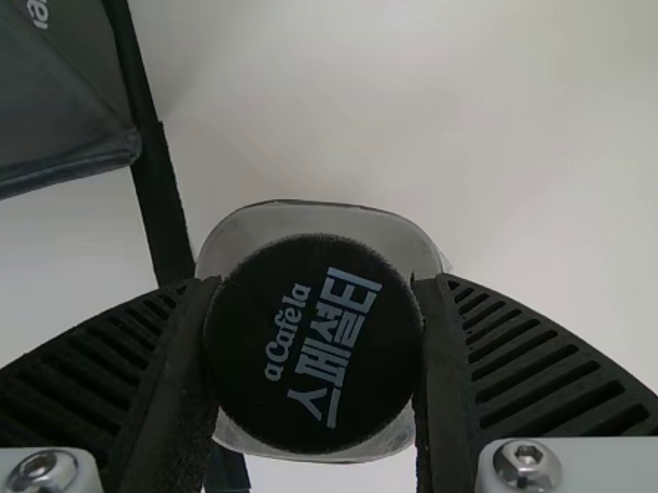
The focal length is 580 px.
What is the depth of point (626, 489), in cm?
6.0
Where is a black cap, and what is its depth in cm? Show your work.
Pixel: (312, 337)
Edges: (204, 343), (421, 343)
Apparent span = 421 − 204 = 217 px
Physical span ≈ 3.6 cm
Depth = focal length × physical span / apparent span = 580 × 3.6 / 217 = 9.6 cm
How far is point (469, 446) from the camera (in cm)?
7.3
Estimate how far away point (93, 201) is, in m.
0.27
